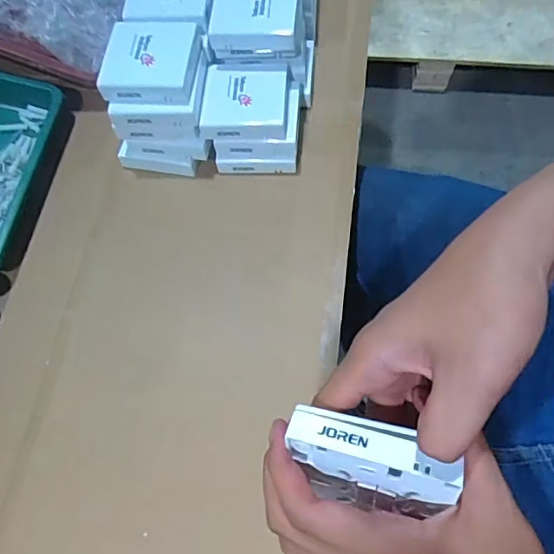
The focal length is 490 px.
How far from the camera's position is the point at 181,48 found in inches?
18.51

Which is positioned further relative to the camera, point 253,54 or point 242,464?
point 253,54

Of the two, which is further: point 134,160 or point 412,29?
point 412,29

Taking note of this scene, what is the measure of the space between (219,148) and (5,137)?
0.250 m

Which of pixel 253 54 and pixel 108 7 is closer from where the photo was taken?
pixel 253 54

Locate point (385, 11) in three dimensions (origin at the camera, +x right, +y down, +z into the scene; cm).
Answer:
(31.9, -77.7, 143.4)

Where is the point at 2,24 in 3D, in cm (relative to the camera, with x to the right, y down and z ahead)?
(-31.3, -28.8, 55.8)

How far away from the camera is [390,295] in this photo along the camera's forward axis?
55.2cm

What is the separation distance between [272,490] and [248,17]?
43.6 cm

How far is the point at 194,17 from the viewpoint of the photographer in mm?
484

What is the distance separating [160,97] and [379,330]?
1.120 ft

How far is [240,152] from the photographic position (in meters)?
0.513

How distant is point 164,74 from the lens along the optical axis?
0.456 m

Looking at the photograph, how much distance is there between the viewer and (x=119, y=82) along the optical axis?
460 millimetres

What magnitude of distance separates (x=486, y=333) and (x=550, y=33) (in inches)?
62.95

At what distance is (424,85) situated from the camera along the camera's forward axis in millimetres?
1471

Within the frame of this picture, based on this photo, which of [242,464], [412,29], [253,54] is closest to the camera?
[242,464]

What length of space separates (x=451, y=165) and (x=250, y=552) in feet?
4.177

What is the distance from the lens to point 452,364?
0.683ft

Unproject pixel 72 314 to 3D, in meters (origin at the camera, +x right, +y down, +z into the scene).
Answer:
(-0.204, 0.038, 0.488)

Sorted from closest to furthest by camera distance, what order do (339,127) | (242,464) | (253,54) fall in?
(242,464)
(253,54)
(339,127)

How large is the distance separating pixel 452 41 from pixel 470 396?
148.4 cm

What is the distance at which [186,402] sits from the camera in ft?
1.521
